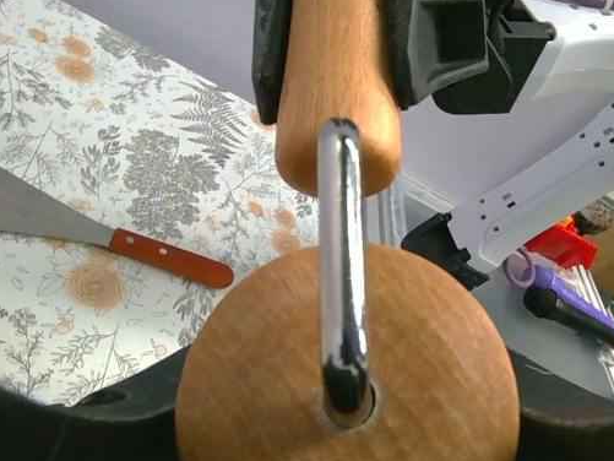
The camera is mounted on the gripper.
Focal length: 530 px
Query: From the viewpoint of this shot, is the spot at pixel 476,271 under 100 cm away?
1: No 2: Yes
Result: 2
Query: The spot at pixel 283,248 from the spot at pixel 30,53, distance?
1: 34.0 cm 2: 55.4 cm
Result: 1
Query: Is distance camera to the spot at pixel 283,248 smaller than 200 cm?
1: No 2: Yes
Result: 2
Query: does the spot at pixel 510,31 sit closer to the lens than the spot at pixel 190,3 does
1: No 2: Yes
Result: 2
